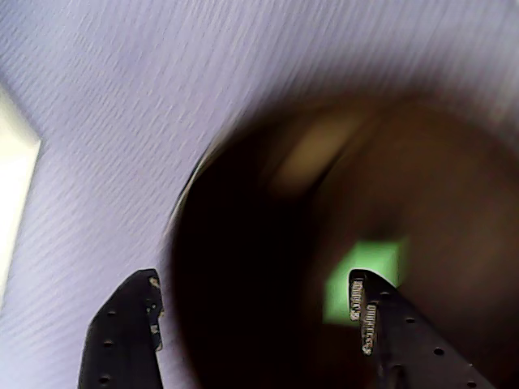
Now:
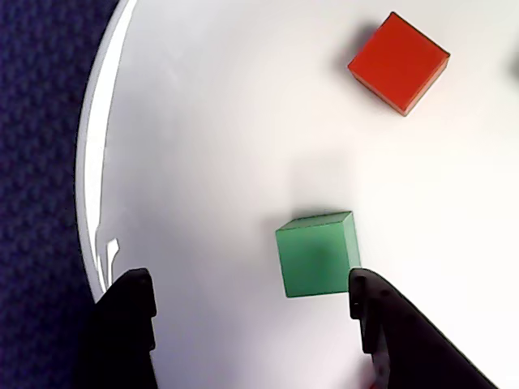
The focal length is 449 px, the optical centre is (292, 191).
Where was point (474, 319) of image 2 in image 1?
out of view
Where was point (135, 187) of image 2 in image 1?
out of view
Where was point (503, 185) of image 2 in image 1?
out of view
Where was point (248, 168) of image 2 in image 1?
out of view
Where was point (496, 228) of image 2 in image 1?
out of view
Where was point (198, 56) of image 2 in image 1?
out of view
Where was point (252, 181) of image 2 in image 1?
out of view
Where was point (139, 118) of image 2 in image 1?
out of view
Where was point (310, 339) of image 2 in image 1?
out of view
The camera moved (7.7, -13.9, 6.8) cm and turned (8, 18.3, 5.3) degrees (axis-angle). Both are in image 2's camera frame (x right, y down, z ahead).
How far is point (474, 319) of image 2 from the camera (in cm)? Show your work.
Same point in image 1: out of view, so can't triangulate
Depth ≈ 12.8 cm
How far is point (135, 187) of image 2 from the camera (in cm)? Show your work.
Same point in image 1: out of view, so can't triangulate
Depth ≈ 15.3 cm
